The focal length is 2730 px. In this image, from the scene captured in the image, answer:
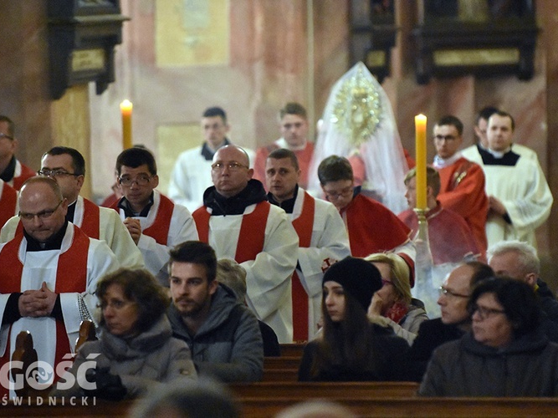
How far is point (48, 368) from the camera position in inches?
479

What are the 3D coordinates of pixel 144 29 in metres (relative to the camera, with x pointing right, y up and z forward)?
(-1.45, 1.93, 29.43)

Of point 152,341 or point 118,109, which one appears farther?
point 118,109

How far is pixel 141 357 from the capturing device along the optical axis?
10431mm

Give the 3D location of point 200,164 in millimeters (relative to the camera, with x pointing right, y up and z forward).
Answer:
(-709, 404, 24612)

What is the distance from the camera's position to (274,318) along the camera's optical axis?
15.9 metres

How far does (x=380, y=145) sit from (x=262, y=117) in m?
6.75

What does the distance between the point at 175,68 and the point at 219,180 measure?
1439 cm

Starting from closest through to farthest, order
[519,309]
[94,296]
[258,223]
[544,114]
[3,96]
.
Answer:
[519,309] < [94,296] < [258,223] < [3,96] < [544,114]

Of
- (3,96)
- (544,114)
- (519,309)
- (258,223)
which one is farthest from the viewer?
(544,114)

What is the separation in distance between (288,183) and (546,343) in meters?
6.01

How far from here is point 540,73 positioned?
83.0 ft

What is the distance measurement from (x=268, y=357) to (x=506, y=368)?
6.93 feet

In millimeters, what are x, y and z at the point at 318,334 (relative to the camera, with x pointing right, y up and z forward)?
(163, -523, 11335)

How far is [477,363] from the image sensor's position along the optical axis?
1031cm

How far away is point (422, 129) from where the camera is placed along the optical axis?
1571 cm

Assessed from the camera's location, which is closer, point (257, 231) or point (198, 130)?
point (257, 231)

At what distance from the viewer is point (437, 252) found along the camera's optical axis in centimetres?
1836

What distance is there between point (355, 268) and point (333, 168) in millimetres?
5219

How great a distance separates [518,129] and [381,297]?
42.1 feet

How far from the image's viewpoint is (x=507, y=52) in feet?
82.8

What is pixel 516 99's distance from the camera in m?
25.5

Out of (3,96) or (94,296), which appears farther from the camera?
(3,96)
